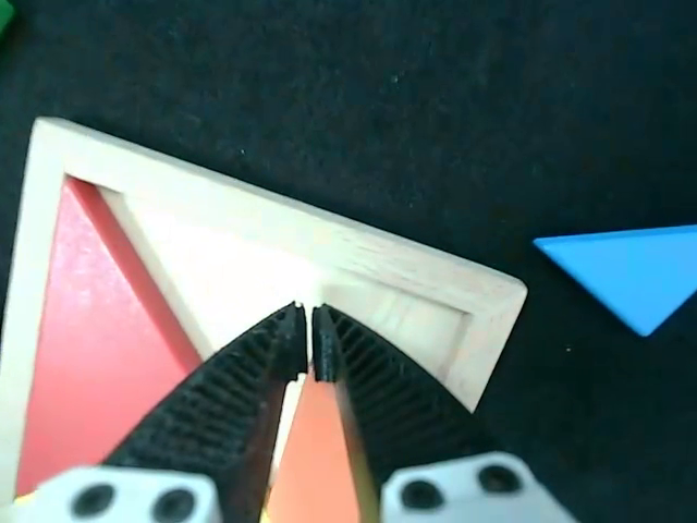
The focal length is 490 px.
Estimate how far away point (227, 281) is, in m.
0.131
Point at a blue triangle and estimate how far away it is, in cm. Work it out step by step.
Position in the image: (626, 272)
Edge pixels: (615, 231), (622, 320)
Apparent size = sqrt((622 - 615)^2 + (320 - 231)^2) = 89 px
Real size: about 2.2 cm
Distance from the camera = focal length * real size / apparent size = 490 * 2.2 / 89 = 12.1 cm
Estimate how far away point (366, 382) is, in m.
0.102
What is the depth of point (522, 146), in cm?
11.6
